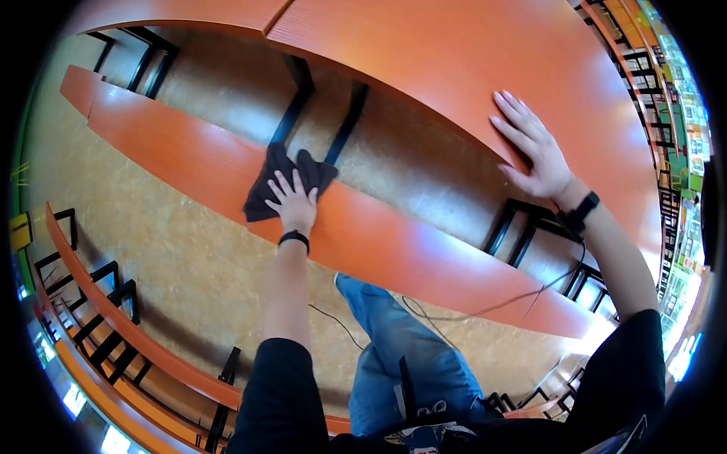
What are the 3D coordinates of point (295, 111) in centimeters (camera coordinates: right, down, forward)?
(-29.2, -42.8, 87.2)

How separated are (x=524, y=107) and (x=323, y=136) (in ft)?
2.73

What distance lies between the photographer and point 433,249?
0.67 m

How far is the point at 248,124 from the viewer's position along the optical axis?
0.83 m

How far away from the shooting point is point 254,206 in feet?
1.92

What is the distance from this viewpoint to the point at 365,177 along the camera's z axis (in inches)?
39.07

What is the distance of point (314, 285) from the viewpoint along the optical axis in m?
1.06

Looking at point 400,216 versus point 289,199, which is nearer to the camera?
point 289,199

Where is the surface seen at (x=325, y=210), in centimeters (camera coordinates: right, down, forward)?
(-10.4, -1.1, 60.5)

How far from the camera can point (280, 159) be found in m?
0.58

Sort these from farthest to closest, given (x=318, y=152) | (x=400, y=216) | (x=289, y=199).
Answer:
1. (x=318, y=152)
2. (x=400, y=216)
3. (x=289, y=199)

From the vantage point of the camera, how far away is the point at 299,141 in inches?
36.68

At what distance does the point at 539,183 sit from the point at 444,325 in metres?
1.18

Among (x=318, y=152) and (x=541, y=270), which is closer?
(x=318, y=152)

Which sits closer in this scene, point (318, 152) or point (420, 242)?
point (420, 242)

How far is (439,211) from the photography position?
3.450ft

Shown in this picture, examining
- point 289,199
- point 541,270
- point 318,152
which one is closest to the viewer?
point 289,199

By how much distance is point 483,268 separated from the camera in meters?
0.70

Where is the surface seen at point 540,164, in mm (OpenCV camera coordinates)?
(233, -67, 241)

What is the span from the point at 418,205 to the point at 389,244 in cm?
44.4

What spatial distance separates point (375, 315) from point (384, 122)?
77.4 centimetres

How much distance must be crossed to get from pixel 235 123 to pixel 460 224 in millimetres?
1128

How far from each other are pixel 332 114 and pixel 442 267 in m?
0.72
